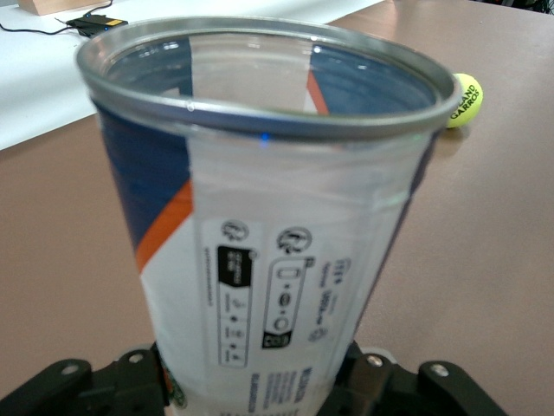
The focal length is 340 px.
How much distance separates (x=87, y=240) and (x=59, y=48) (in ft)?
1.716

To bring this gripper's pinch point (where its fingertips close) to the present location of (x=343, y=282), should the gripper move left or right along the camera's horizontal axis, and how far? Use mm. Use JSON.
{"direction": "right", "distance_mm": 26}

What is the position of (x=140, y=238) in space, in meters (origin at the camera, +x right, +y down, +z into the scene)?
(-0.034, 0.007, 0.082)

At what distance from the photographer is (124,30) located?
98 millimetres

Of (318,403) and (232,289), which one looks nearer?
(232,289)

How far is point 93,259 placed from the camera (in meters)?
0.285

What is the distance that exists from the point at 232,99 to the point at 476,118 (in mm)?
450

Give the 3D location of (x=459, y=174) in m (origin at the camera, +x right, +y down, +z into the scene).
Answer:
(0.202, -0.042, 0.376)

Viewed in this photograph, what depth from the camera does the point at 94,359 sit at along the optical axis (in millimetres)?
226

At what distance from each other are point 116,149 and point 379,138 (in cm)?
5.4

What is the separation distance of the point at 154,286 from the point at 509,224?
0.347 metres

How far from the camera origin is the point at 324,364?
102mm

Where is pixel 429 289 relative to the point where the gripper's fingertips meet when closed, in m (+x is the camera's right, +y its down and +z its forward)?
(0.131, 0.001, 0.105)

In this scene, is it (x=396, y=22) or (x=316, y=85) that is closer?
(x=316, y=85)

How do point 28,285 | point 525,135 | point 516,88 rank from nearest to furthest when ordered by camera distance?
point 28,285 → point 525,135 → point 516,88

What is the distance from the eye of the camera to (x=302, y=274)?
7.9cm

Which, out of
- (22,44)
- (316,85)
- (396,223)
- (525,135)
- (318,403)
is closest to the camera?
(396,223)

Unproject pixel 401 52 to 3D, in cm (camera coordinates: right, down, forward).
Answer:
(4.2, -5.5, 11.4)

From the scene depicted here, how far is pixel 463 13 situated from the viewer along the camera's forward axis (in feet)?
2.747

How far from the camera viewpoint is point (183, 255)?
0.077 meters

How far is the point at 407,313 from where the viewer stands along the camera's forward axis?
0.254 metres

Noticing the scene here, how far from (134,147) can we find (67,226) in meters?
0.299

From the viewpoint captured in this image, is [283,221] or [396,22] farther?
[396,22]

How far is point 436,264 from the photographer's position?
0.287 m

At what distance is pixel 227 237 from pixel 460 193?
34.8 centimetres

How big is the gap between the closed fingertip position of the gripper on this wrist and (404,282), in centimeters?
15.7

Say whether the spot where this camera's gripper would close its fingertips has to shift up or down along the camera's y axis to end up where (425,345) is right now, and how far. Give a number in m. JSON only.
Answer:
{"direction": "down", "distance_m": 0.033}
